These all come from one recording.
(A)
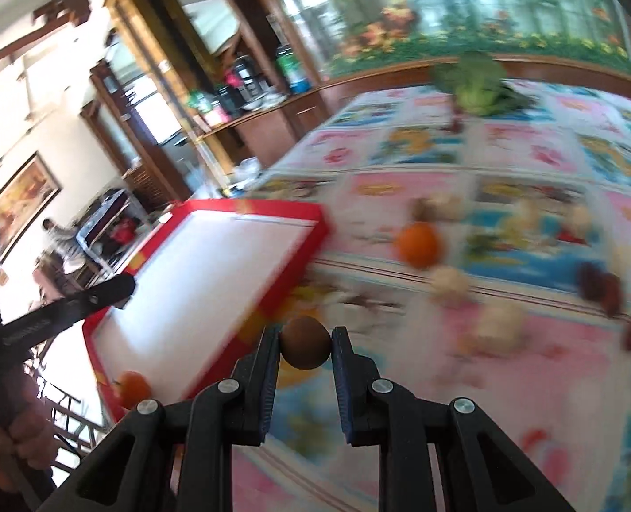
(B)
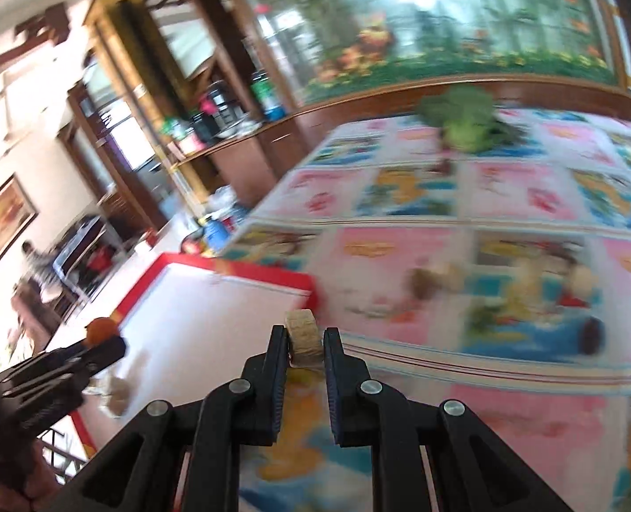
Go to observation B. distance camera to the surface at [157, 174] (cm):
390.0
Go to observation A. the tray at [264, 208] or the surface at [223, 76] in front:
tray at [264, 208]
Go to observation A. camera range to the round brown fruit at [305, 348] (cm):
11.0
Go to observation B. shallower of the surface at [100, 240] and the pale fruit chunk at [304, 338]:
pale fruit chunk at [304, 338]
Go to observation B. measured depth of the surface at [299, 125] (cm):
137.4
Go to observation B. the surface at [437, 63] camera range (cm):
90.5
